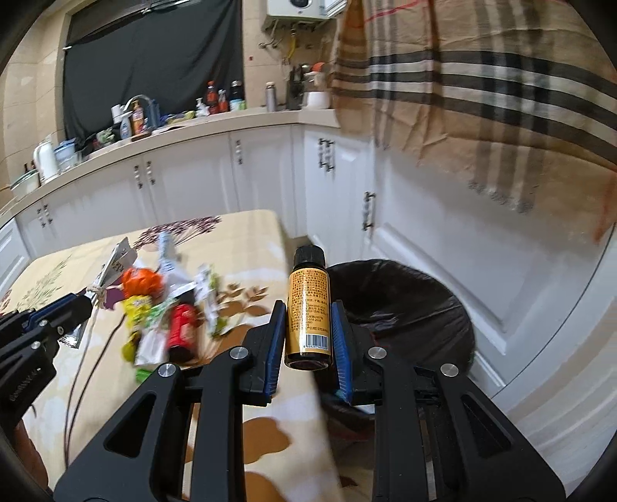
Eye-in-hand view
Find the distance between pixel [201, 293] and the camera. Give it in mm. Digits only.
222
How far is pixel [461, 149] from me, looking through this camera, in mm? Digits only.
275
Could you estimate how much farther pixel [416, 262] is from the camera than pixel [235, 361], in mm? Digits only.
446
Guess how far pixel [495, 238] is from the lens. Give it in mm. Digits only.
300
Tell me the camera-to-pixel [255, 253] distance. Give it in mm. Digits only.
304
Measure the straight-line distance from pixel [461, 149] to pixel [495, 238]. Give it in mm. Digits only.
154
